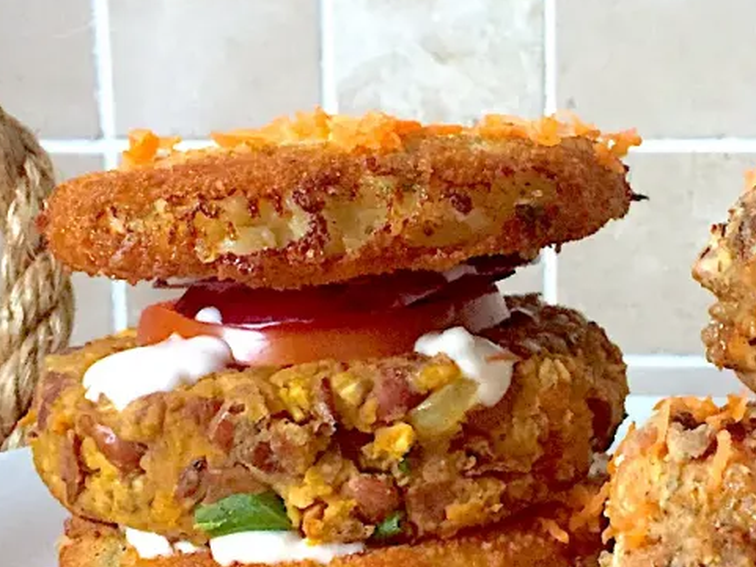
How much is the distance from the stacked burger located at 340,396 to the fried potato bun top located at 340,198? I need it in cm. About 3.4 cm, straight-line.
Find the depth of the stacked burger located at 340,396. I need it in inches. Maybe 15.0 in.
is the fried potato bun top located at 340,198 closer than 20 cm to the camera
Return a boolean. False
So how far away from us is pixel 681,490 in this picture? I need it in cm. 35.1 cm or so.
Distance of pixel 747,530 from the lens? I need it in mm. About 344 mm from the camera.
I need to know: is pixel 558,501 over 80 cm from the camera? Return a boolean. False
